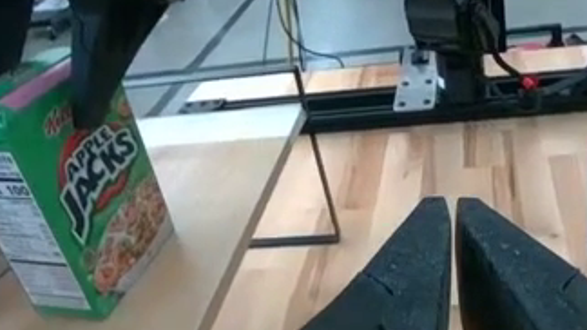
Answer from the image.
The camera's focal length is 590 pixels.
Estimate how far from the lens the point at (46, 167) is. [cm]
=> 29.0 cm
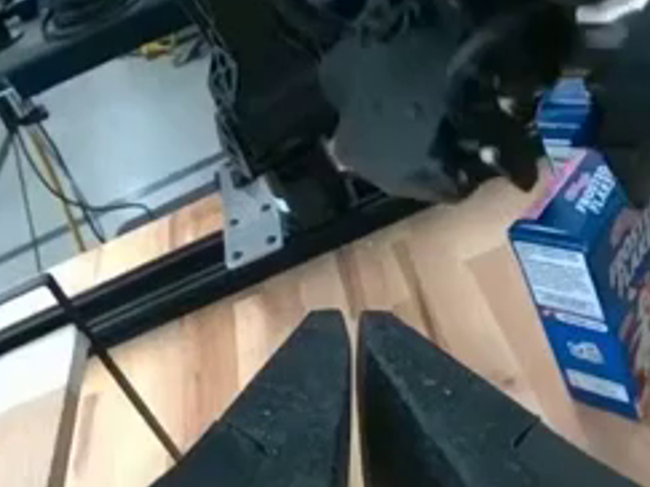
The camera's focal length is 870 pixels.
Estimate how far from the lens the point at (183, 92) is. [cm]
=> 360.1 cm
